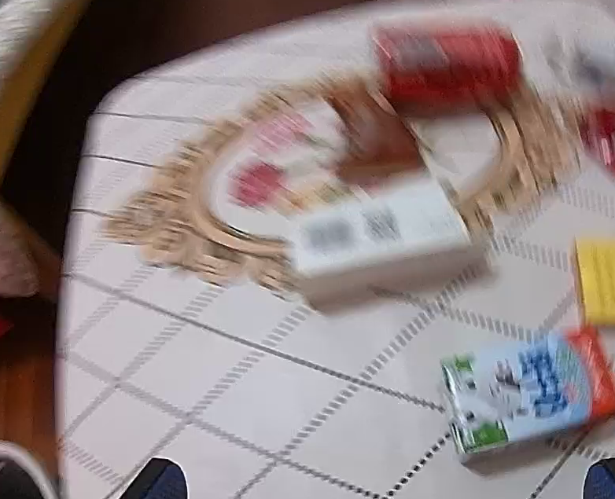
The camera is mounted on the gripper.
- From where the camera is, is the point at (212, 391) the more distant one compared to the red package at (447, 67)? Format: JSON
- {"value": false}
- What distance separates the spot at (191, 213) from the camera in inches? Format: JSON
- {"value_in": 14.1}
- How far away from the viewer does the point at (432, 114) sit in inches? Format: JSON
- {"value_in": 14.2}
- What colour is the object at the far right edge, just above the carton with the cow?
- It is yellow.
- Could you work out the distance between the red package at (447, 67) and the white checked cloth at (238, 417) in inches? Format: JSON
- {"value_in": 10.7}
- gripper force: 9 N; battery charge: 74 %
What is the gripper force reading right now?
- 9 N
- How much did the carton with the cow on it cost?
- I can't tell what it cost from a photo.
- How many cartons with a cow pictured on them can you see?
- There is one carton with a cow on it.
